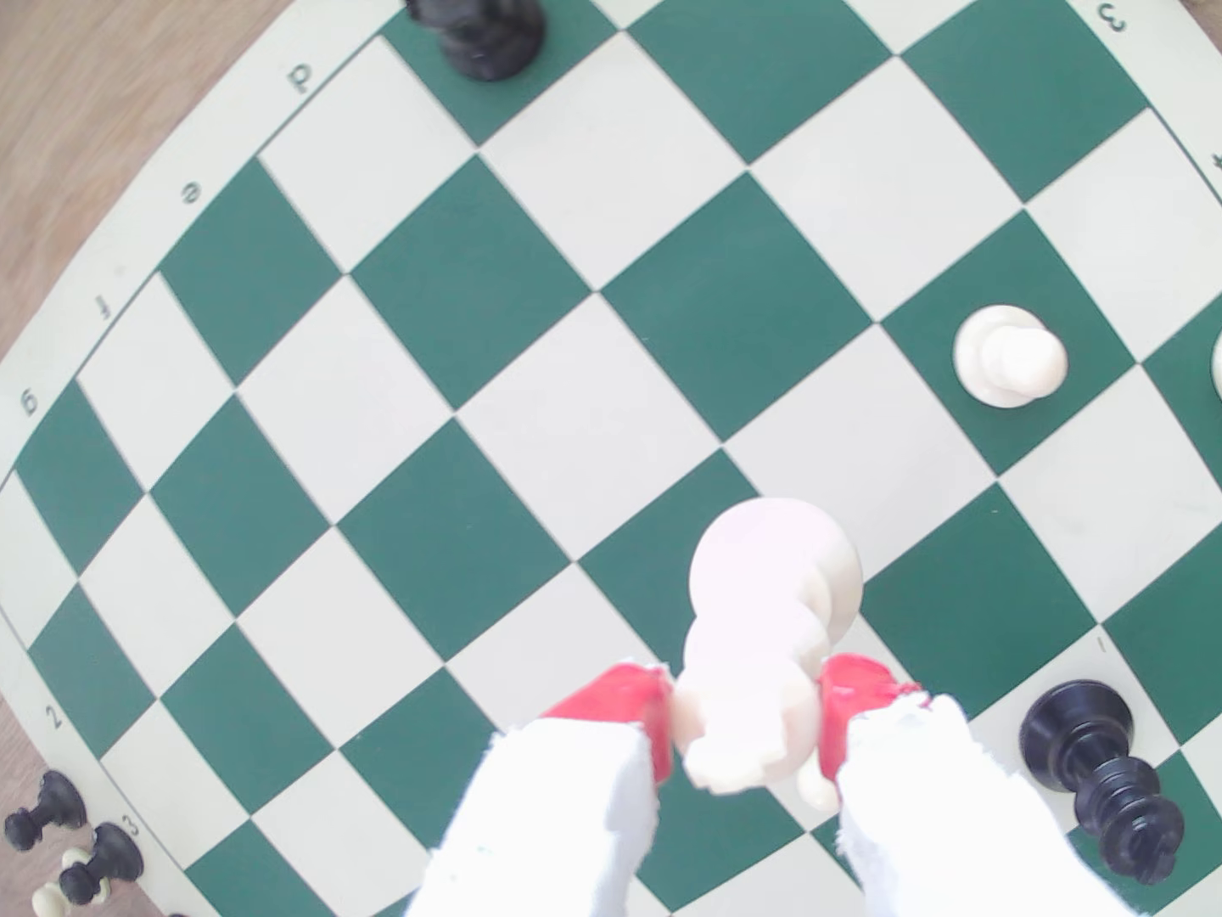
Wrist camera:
Q: Estimate the green square near x=731, y=300's real width, not how big it looks in the image. Use centimetres.
A: About 3.6 centimeters
